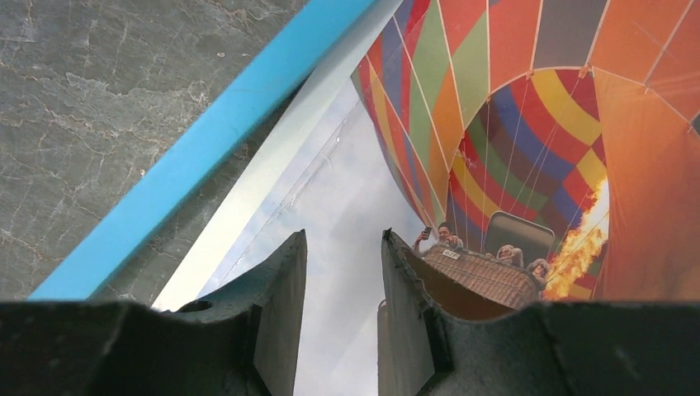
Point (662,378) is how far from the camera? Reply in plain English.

Around 3.0 centimetres.

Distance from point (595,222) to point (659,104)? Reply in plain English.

I get 7.5 centimetres.

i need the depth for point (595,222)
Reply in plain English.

Point (595,222) sits about 20.7 centimetres away.

